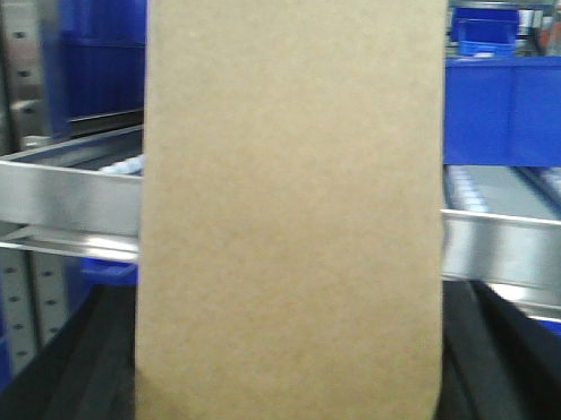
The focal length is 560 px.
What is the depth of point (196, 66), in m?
0.087
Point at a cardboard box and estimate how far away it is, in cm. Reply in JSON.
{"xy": [291, 161], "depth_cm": 8.6}
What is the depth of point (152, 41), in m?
0.088
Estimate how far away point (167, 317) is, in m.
0.088
